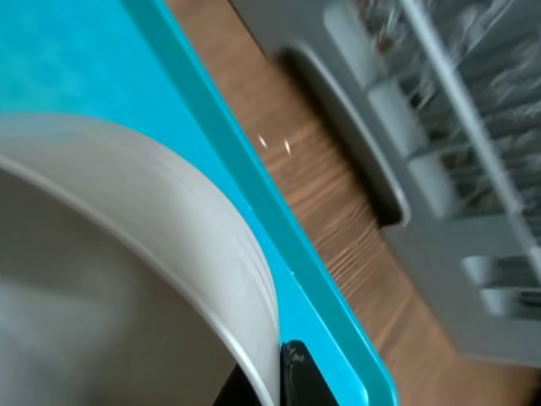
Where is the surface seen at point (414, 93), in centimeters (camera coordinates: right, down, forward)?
(8.2, -6.2, 23.4)

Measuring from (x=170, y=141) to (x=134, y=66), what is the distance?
0.045m

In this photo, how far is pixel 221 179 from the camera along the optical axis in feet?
0.806

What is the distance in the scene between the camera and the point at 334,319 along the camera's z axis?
274 mm

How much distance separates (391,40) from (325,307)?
168 mm

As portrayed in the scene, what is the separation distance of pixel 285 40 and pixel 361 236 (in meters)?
0.146

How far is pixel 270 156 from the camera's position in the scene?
268mm

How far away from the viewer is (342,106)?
264 mm

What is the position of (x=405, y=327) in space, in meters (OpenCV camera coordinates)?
(0.108, 0.099, 0.321)

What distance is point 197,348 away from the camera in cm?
12.6

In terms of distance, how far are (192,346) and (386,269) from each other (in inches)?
8.67

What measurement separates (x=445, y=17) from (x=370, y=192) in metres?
0.181

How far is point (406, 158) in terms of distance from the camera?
25.6cm

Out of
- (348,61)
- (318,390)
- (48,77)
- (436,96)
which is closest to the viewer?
(318,390)

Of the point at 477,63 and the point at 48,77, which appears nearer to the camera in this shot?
the point at 48,77

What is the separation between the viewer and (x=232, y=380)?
2.78 inches

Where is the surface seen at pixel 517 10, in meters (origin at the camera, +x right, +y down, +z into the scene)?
(0.254, -0.198, 0.418)

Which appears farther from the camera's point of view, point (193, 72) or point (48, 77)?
point (193, 72)

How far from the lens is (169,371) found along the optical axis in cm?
12.9

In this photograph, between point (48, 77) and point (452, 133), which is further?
point (452, 133)

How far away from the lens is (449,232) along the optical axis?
0.268 metres

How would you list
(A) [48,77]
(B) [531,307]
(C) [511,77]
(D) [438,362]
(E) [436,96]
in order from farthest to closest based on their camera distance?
(C) [511,77], (D) [438,362], (B) [531,307], (E) [436,96], (A) [48,77]

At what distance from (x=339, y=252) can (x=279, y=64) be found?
5.39 inches
